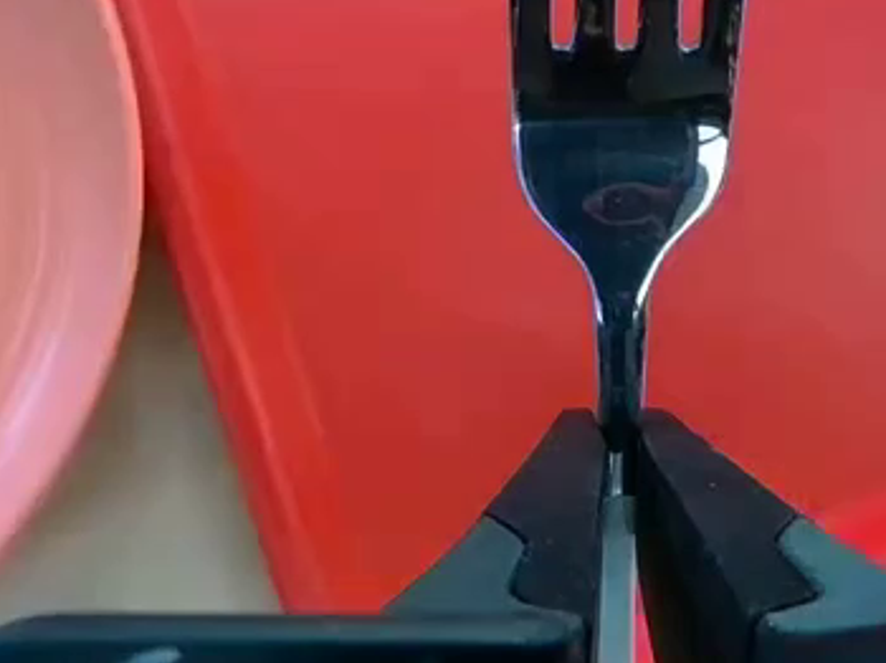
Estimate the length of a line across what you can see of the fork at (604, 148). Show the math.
Actual size ≈ 2.5 cm
Edges: (514, 145), (726, 153)
Apparent size = √((726 - 514)² + (153 - 145)²) = 212 px
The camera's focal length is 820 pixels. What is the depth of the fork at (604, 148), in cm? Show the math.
Distance = focal length · actual size / apparent size = 820 · 2.5 / 212 = 9.7 cm
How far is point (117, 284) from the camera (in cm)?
17.7
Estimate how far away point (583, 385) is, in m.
0.251
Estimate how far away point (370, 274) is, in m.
0.229
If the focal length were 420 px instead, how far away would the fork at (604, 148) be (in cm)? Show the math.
Distance = focal length · actual size / apparent size = 420 · 2.5 / 212 = 5.0 cm
